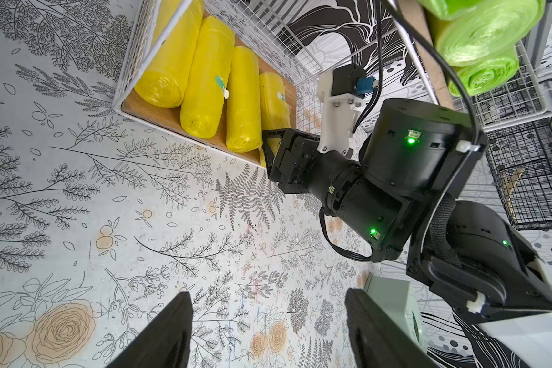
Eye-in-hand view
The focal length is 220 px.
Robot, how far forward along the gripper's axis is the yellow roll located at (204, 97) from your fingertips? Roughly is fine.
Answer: 19 cm
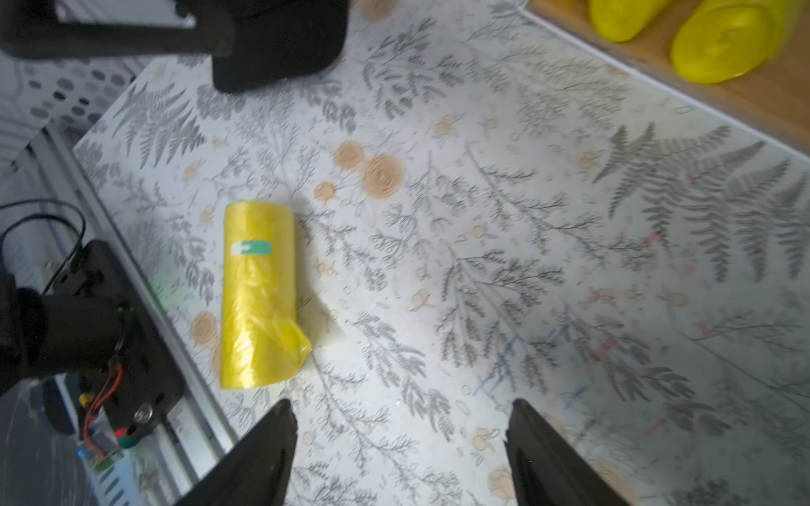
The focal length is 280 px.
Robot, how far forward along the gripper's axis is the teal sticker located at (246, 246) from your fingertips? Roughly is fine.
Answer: 13 cm
